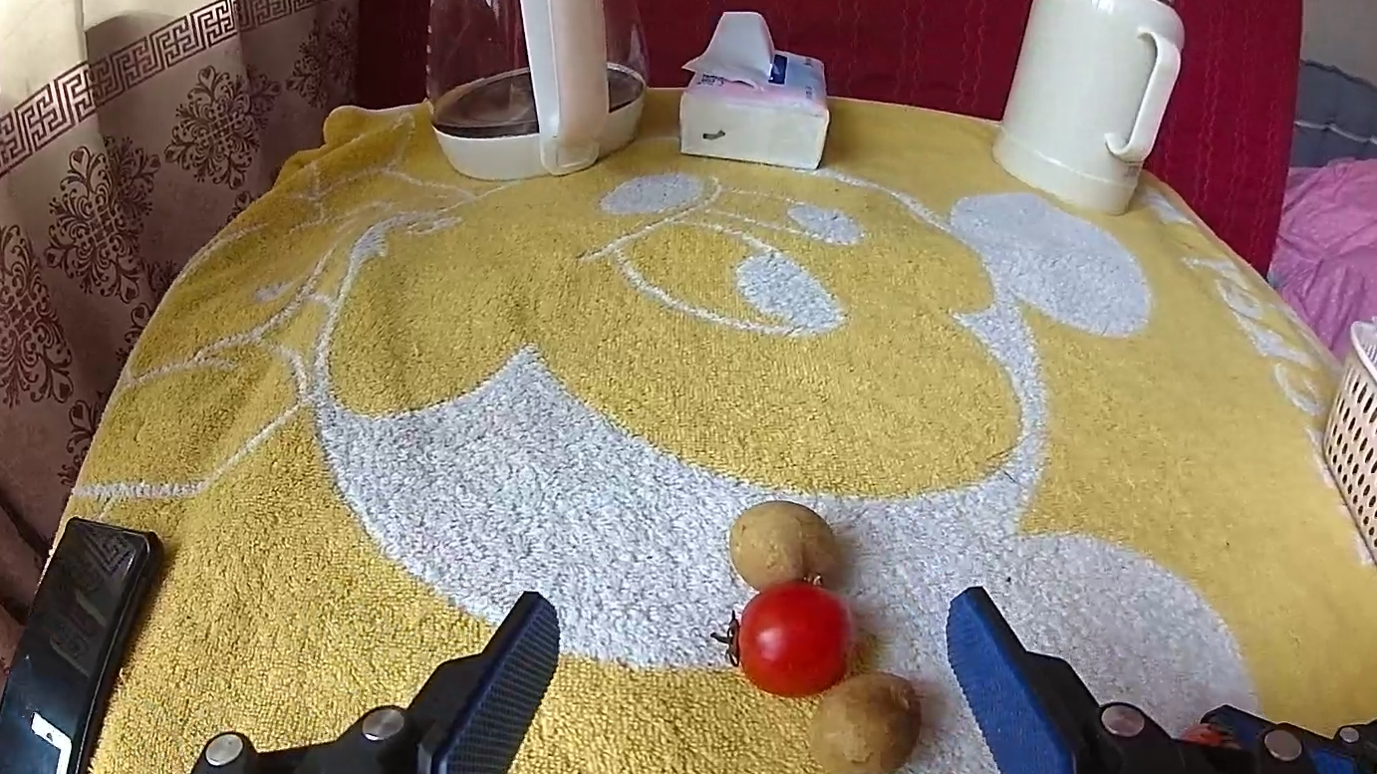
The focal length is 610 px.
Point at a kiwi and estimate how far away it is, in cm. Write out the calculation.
Pixel: (784, 545)
Opposite edges: (729, 548), (839, 539)
Span in pixels = sqrt((839 - 729)**2 + (548 - 539)**2) = 110 px
Actual span ~ 3.0 cm
Distance from the camera = focal length * actual span / span in pixels = 610 * 3.0 / 110 = 16.6 cm
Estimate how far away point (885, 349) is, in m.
0.247
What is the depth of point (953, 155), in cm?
41.7
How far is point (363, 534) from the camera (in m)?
0.165
